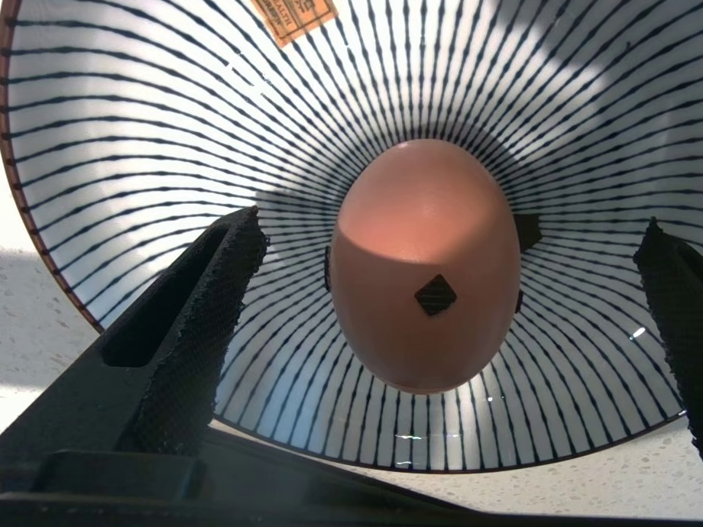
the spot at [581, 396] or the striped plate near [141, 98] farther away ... The spot at [581, 396]
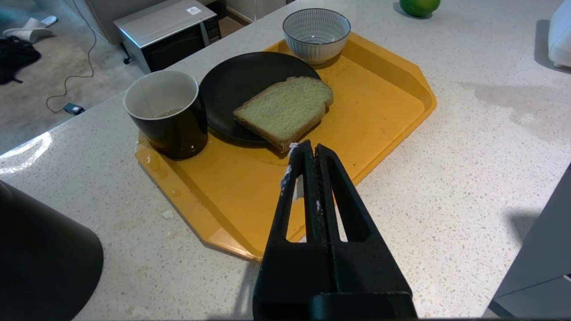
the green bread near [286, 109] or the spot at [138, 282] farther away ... The green bread near [286, 109]
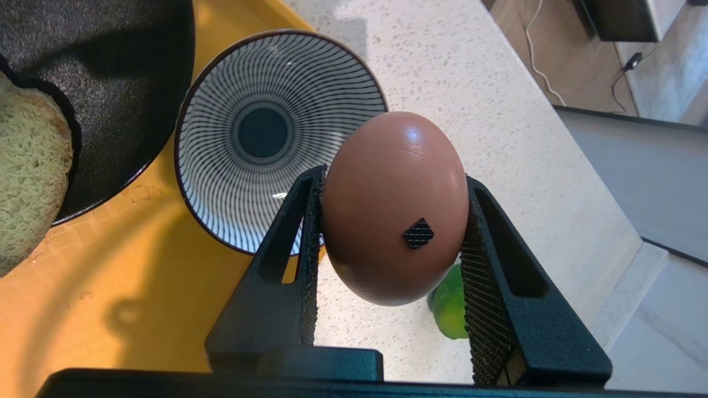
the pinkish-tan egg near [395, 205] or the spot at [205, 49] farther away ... The spot at [205, 49]
